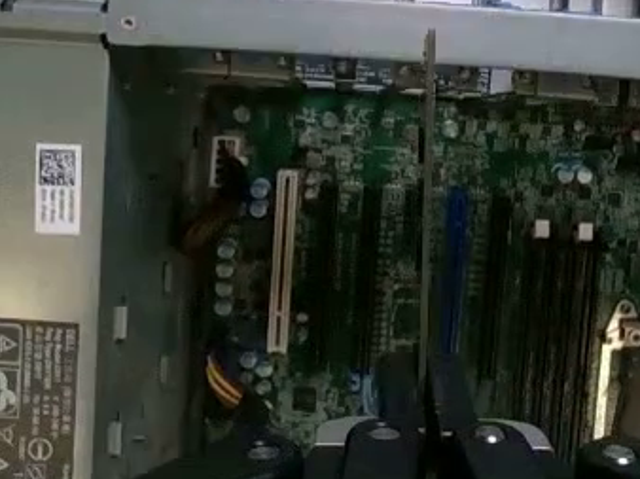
In terms of distance to the camera, which is greater: point column 457, row 421 or point column 529, row 387?
point column 529, row 387

Find the difference in distance from the camera, point column 493, row 250 versus point column 478, row 27. (in centimetres) Round it. Digits only.
16

I'm trying to figure out if point column 332, row 339 or point column 69, row 339 is closer to the camera. Which?
point column 69, row 339

How far from the camera would you say point column 279, row 212 is (centimetres)? Round it. Digits only.
35

